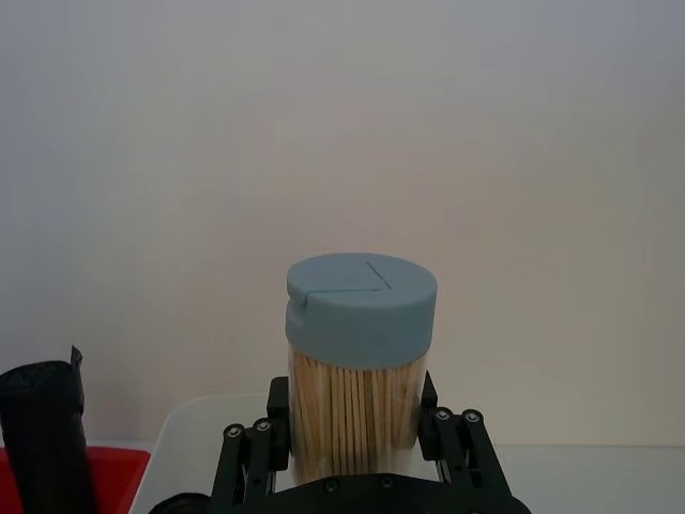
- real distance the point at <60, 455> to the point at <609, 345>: 514 millimeters.
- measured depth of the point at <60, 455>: 298 millimeters.
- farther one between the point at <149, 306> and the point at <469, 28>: The point at <149, 306>.
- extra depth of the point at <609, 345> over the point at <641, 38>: 117 millimeters.
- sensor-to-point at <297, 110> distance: 347 millimeters.
